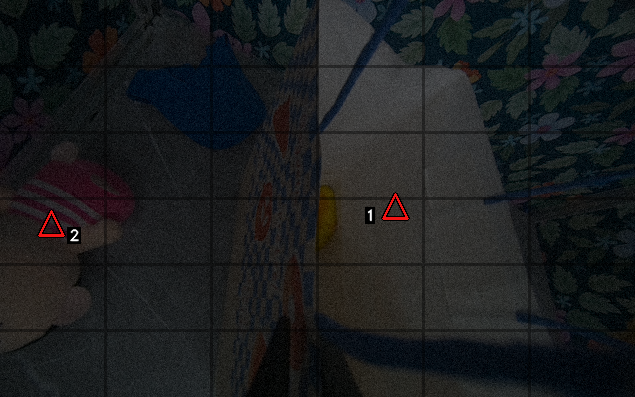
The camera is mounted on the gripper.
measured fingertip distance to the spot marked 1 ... 0.163 m
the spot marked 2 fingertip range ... 0.276 m
